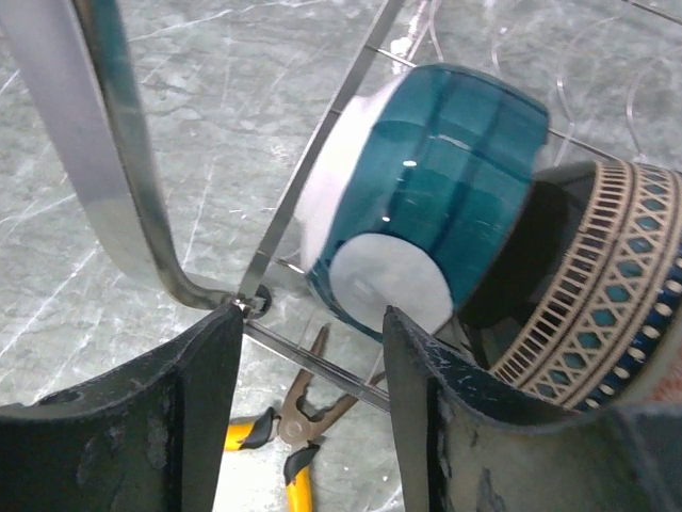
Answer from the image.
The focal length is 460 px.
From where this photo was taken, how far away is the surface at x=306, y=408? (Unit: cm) Around 26.9 cm
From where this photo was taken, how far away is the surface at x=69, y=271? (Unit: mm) Around 288 mm
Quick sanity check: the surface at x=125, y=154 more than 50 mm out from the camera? Yes
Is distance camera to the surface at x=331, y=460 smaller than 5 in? No
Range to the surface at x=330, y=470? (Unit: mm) Around 267 mm
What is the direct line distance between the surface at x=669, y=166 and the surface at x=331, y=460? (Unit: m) Around 0.268 m
